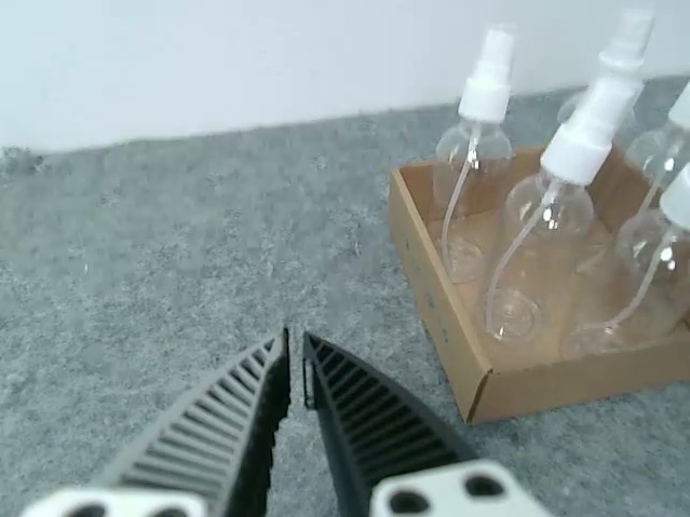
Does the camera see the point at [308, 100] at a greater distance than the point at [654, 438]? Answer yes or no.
Yes.
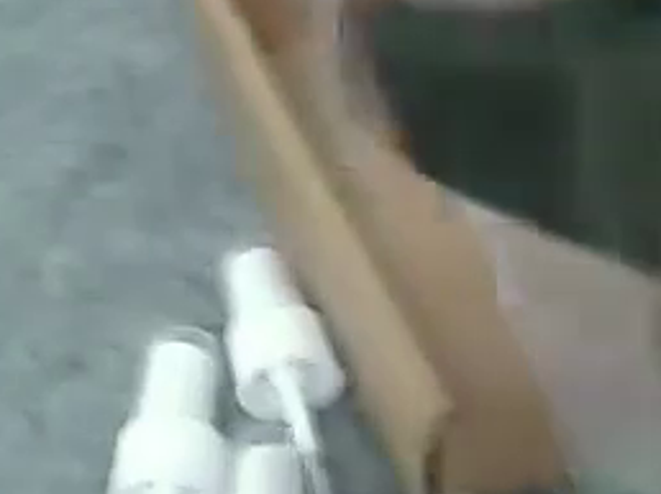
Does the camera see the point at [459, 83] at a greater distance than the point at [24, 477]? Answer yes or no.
No.
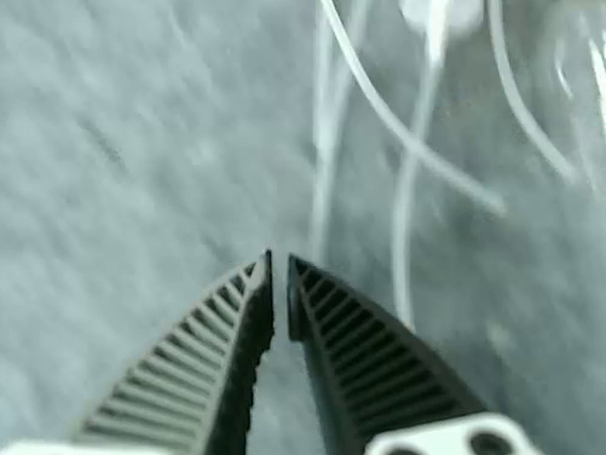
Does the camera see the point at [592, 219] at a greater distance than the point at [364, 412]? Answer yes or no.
Yes.
